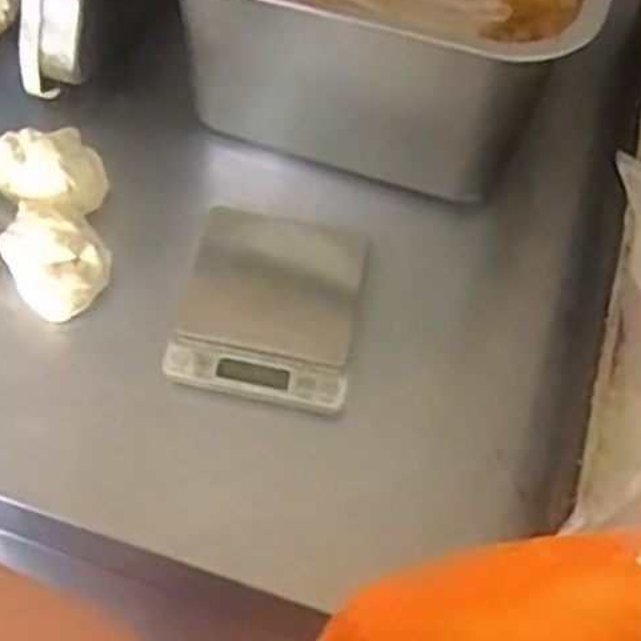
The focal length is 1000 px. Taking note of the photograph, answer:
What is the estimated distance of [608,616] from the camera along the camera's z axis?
38.0 cm

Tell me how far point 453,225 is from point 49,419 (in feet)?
0.96

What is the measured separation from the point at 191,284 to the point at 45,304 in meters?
0.09

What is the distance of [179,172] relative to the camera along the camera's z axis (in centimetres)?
66.7

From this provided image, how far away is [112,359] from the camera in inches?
23.00

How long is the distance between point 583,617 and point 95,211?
39.2 cm

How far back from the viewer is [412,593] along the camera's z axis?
1.133 feet

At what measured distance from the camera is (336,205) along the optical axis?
0.66m

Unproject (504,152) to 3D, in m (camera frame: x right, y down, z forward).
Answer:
(0.110, -0.106, 0.647)

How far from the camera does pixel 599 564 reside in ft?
1.26

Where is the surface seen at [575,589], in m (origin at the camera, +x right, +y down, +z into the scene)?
(0.084, 0.092, 0.377)

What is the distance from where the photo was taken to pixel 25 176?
2.058 feet

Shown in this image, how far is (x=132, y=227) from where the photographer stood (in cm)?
63.8

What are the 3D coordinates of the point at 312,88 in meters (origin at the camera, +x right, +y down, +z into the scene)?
(-0.007, -0.153, 0.657)

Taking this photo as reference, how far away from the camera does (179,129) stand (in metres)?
0.70
